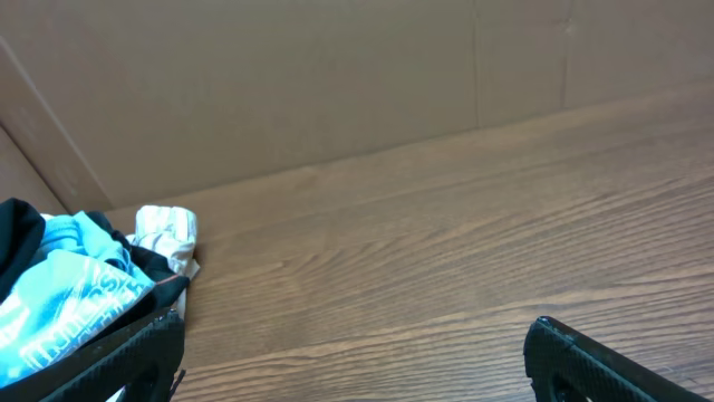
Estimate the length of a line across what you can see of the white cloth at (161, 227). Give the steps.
Physical size ≈ 7.5 cm
Opposite edges: (138, 212), (194, 249)
Size in pixels = √((194 − 138)² + (249 − 212)²) = 67 px
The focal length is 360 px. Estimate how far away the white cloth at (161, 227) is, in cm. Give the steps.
Distance from the camera = focal length × physical size / size in pixels = 360 × 7.5 / 67 = 40.3 cm
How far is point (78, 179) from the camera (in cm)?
62.2
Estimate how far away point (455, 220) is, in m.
0.406
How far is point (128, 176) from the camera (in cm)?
62.4
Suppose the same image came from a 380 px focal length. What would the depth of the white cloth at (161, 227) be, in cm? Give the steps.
Distance from the camera = focal length × physical size / size in pixels = 380 × 7.5 / 67 = 42.5 cm
